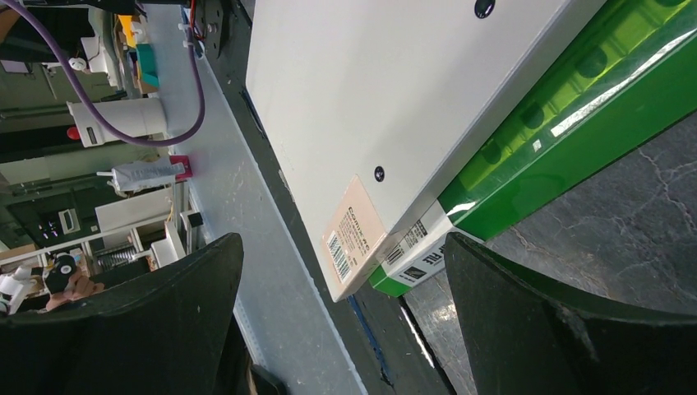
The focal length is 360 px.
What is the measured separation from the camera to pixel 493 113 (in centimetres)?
12.5

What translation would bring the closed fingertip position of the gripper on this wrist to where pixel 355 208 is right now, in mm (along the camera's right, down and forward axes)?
(7, -11, 55)

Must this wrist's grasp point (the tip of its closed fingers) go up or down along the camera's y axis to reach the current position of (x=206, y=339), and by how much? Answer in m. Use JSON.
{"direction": "down", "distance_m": 0.027}

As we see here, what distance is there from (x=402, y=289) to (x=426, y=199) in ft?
0.290

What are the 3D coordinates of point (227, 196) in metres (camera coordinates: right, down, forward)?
(-0.179, -0.004, 0.533)

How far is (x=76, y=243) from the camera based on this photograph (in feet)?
10.651

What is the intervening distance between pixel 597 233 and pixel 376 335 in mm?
195

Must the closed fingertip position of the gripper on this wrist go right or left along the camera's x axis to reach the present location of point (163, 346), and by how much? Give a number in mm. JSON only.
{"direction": "left", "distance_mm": 42}

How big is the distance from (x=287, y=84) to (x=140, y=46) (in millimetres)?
616

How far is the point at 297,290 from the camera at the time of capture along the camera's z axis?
399 mm

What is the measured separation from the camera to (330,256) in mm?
243

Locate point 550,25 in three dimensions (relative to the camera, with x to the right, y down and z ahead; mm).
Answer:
(57, -48, 98)

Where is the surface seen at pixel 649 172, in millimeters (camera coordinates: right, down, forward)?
(98, -9, 114)

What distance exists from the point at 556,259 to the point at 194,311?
0.139 metres

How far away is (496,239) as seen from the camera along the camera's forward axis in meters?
0.169

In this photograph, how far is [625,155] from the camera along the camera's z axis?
0.118m

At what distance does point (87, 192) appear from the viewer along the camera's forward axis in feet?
15.812

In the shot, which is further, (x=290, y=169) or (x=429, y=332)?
(x=290, y=169)

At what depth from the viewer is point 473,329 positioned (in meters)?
0.117

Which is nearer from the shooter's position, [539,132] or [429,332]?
[539,132]

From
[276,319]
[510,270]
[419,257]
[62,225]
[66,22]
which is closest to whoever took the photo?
[510,270]

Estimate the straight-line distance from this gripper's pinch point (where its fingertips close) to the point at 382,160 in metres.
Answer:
0.048

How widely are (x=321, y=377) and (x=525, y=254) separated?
0.327 m

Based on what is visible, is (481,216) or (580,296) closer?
(580,296)

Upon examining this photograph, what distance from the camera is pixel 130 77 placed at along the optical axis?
0.948 metres

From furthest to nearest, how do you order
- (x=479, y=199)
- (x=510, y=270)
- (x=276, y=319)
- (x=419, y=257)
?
(x=276, y=319)
(x=419, y=257)
(x=479, y=199)
(x=510, y=270)

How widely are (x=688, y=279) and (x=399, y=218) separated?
0.338 ft
